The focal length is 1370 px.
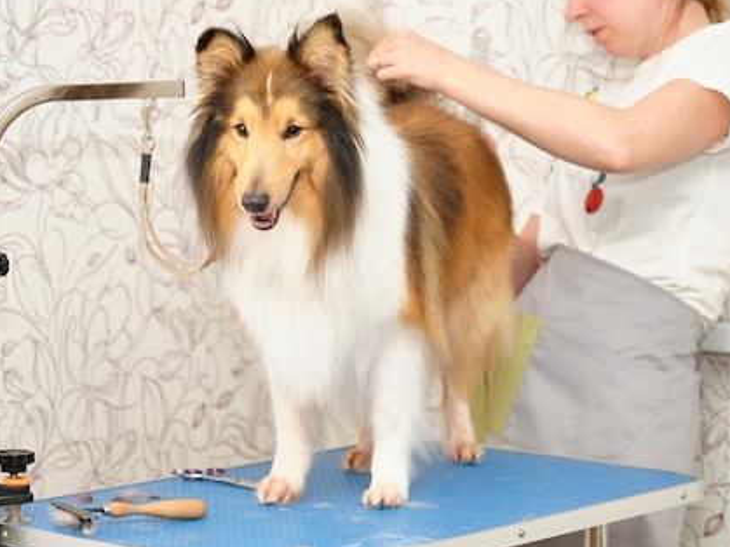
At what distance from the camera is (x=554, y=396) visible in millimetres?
2425

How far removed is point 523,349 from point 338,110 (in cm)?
82

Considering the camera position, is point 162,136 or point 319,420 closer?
point 319,420

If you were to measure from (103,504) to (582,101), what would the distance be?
96cm

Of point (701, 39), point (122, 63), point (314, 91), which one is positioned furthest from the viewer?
point (122, 63)

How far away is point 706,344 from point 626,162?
1.91 feet

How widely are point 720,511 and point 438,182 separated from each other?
3.48 feet

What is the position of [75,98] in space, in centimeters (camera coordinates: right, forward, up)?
(-39, 184, 24)

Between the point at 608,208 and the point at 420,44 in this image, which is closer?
the point at 420,44

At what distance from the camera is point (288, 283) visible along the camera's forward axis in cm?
181

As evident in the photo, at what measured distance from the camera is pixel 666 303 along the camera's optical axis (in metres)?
2.38

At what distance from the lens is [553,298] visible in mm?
2475

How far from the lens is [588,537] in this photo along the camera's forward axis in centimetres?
209

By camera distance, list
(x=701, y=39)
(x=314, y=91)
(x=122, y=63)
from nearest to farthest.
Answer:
(x=314, y=91) < (x=701, y=39) < (x=122, y=63)

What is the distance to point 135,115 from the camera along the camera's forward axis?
2.82 meters

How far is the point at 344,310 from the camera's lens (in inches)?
72.1

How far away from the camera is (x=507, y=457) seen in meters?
2.25

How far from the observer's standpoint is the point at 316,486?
2.01m

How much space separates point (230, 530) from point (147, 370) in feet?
3.89

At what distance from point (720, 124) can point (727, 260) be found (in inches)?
10.7

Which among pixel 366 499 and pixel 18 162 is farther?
pixel 18 162

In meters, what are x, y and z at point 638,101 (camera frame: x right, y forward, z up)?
(0.44, 2.22, 0.28)

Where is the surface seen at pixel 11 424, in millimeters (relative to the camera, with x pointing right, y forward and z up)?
(-667, 2603, -284)
